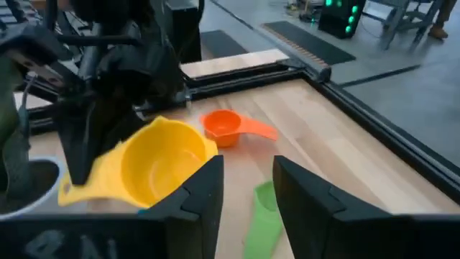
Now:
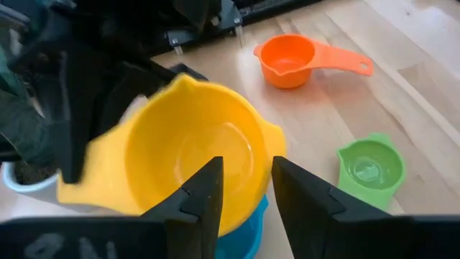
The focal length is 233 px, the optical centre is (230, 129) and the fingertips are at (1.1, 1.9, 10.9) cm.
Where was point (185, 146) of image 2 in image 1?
[157, 168]
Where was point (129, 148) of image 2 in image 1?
[124, 160]
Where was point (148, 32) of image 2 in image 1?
[137, 97]
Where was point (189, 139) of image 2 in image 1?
[160, 162]
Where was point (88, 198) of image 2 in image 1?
[91, 197]
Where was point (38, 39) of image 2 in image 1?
[81, 95]
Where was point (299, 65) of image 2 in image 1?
[230, 130]
